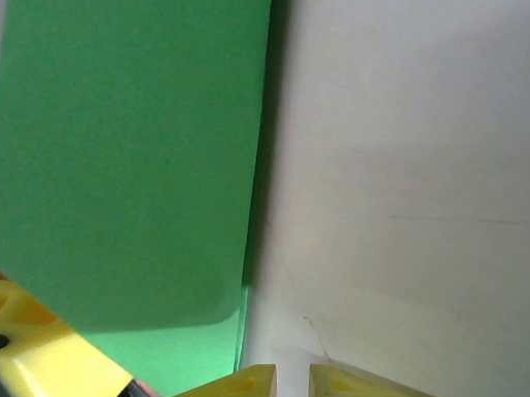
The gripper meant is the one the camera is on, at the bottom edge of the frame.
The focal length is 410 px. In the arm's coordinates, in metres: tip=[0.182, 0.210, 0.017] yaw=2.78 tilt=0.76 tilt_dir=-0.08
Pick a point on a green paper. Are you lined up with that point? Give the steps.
Green paper: pixel (111, 205)
Going straight down, the gripper lands at: (316, 360)
Error right in the image ≈ -0.030 m
Error up in the image ≈ 0.044 m
Image right, in the arm's axes = (cos(yaw), sin(yaw)) = (cos(2.78), sin(2.78)) = (-0.935, 0.354)
Image up, in the arm's axes = (-sin(yaw), cos(yaw)) = (-0.354, -0.935)
Move = error right * image right + error up * image up = -0.030 * (-0.935, 0.354) + 0.044 * (-0.354, -0.935) = (0.012, -0.052) m
Goal = tip + move = (0.182, 0.210) + (0.012, -0.052) = (0.194, 0.158) m
Length of the move = sqrt(0.012^2 + (-0.052)^2) = 0.053 m
Lined up (within 0.02 m)? 0.053 >= 0.02, so no
